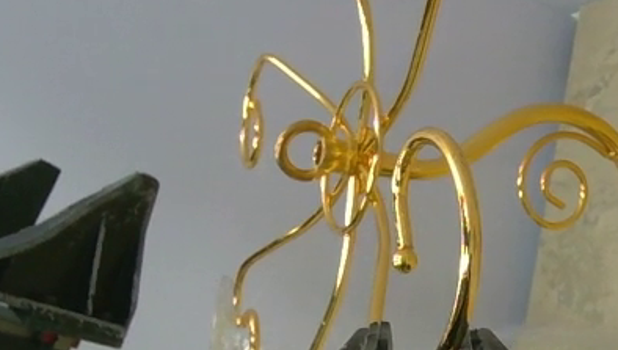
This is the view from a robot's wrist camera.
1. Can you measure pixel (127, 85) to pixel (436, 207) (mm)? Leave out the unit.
306
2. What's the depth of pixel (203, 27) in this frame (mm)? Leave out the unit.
644
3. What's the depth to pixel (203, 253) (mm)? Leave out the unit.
631
